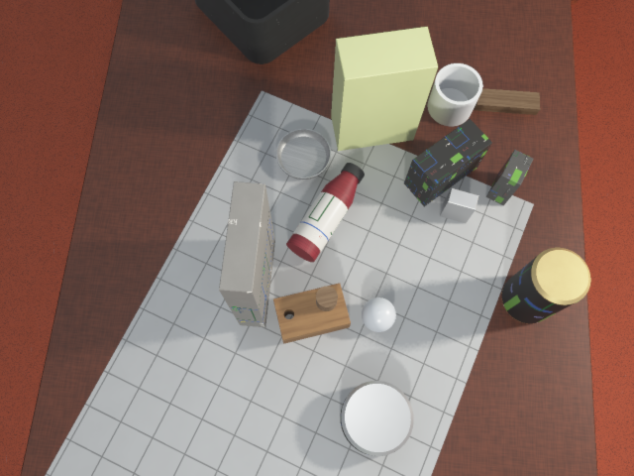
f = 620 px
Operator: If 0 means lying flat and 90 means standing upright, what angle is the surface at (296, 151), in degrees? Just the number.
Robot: 0
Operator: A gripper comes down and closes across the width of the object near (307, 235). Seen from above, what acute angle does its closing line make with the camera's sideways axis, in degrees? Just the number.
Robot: 30
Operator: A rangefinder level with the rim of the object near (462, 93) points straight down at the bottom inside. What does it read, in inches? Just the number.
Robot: 2.1
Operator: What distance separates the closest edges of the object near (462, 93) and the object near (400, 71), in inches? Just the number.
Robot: 1.2
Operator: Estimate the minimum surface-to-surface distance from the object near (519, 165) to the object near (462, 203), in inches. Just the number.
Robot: 1.2
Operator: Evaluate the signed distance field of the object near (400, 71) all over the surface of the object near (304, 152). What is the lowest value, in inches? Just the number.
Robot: 0.4
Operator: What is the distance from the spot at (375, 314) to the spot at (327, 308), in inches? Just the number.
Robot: 2.3
